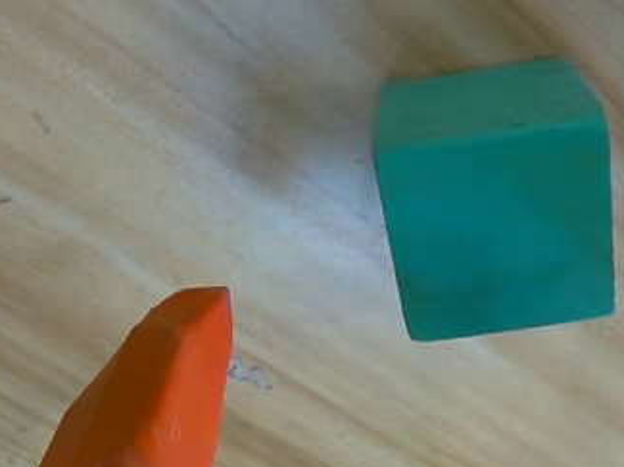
[request] Tell me how wide the green cube at [494, 156] is.
[reply] 3.9 cm
[request] How far back from the lens is the green cube at [494, 156]?
[reply] 12.8 cm
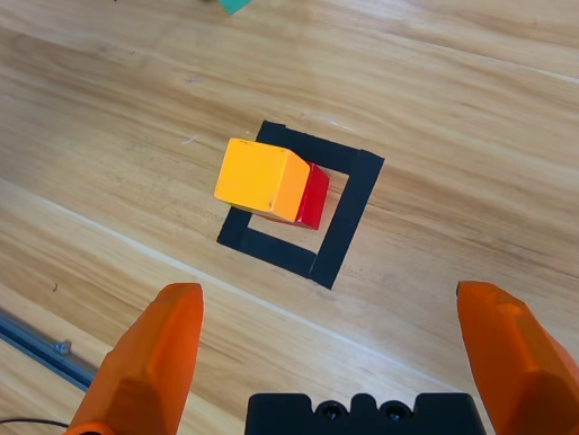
[request] Tell me how wide the yellow cube at [261, 179] is.
[reply] 5.2 cm
[request] How far back from the lens is the yellow cube at [261, 179]?
[reply] 25.6 cm
